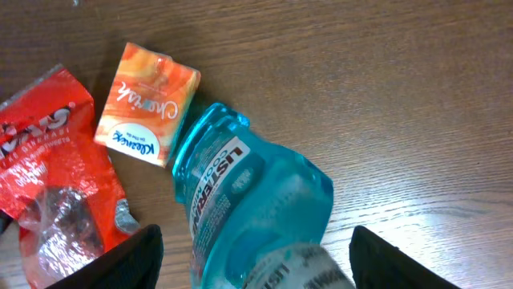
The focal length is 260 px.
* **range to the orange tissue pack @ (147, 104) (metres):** 0.187
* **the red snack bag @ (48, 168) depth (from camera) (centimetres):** 17.9
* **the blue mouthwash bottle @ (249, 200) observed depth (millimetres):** 105
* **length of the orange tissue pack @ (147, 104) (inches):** 3.1
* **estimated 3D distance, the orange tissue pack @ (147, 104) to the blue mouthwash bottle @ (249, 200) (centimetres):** 12.2
